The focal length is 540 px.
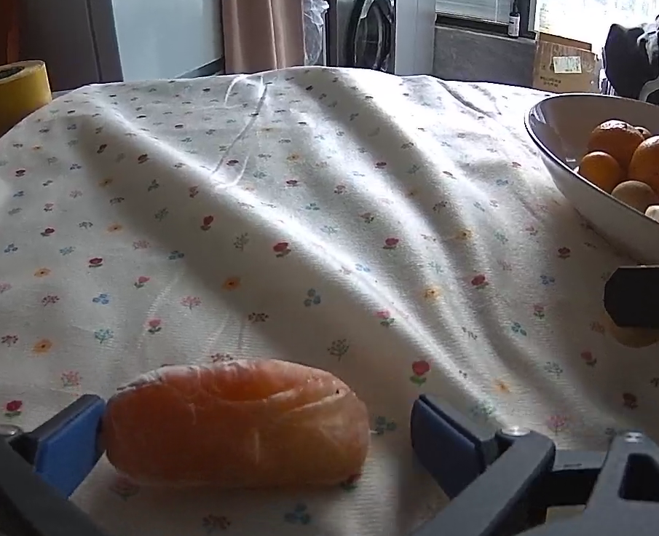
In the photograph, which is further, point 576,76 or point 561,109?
point 576,76

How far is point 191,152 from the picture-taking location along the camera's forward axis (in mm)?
330

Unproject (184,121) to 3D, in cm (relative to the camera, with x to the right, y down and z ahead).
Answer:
(-10.4, -10.7, 37.6)

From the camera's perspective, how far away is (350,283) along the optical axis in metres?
0.205

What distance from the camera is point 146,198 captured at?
0.888 ft

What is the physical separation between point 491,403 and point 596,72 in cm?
243.3

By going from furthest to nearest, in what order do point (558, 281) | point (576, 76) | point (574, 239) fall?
point (576, 76) → point (574, 239) → point (558, 281)

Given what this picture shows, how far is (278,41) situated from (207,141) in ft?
3.123

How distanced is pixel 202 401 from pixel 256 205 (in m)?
0.141

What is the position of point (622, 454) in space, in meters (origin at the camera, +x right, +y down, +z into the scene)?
(0.054, 0.033, 0.083)

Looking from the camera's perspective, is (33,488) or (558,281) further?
(558,281)

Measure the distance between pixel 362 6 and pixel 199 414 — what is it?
1.768 metres

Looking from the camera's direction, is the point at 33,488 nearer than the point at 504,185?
Yes

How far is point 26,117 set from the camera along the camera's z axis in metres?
0.360

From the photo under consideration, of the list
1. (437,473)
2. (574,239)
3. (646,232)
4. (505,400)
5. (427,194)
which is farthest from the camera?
(427,194)

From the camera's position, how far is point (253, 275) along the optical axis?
0.712ft

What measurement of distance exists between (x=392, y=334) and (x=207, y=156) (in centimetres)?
19.4

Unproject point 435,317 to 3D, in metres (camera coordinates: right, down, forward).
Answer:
(0.040, 0.019, 0.202)

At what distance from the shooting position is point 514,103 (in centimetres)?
42.0

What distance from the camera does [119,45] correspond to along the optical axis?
32.82 inches

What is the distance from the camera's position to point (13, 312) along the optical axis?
19.8 cm

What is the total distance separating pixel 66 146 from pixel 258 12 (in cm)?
91.8

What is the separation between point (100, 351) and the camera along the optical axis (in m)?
0.184
